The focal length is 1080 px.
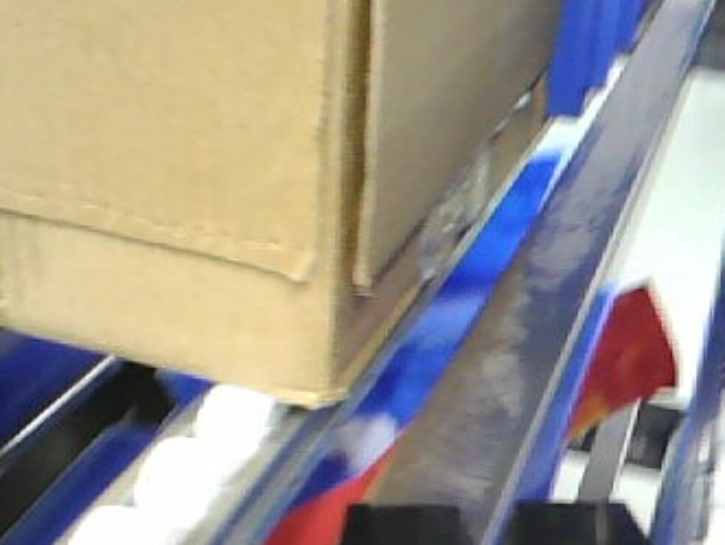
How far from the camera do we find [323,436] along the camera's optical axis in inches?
14.91

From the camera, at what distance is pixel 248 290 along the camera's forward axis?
0.35 m

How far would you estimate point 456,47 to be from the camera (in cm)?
39.9

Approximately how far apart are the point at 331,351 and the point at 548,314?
0.290 ft

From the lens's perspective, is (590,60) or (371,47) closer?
(371,47)

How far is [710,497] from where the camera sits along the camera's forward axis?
0.35 metres

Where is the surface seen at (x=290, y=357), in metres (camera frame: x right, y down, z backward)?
(-0.024, 0.028, -0.363)

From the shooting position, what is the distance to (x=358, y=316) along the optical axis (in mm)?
375

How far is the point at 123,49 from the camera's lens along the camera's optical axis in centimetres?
32.5

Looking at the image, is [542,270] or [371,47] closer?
[371,47]

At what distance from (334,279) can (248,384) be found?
5.6 cm

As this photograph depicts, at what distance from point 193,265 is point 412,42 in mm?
100

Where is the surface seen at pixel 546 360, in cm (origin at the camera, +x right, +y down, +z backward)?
(6.4, 3.0, -36.9)

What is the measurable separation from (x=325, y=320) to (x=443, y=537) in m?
0.25

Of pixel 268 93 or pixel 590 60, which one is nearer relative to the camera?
pixel 268 93

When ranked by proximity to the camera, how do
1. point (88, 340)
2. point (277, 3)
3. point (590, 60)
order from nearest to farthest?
point (277, 3) → point (88, 340) → point (590, 60)

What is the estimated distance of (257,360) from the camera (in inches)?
14.45

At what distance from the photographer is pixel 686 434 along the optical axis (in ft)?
1.26

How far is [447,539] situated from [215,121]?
0.777 ft

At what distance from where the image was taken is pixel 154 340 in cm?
37.7

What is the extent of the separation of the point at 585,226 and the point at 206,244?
190 mm

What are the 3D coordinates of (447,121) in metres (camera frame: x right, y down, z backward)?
(0.033, -0.058, -0.414)

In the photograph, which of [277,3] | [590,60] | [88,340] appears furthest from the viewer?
[590,60]
